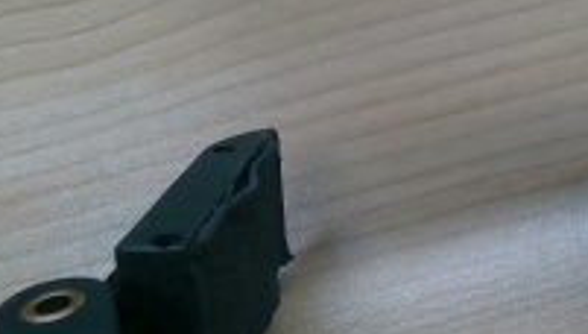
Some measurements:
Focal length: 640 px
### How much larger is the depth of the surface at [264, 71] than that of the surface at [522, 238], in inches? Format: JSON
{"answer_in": 1.1}

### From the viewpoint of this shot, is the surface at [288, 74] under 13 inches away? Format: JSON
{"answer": true}

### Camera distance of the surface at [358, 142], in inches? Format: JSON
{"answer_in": 4.8}

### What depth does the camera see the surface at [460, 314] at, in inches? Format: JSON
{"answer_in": 4.0}

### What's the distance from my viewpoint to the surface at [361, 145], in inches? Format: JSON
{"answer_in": 4.8}

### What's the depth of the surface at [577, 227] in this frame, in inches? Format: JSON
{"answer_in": 4.2}

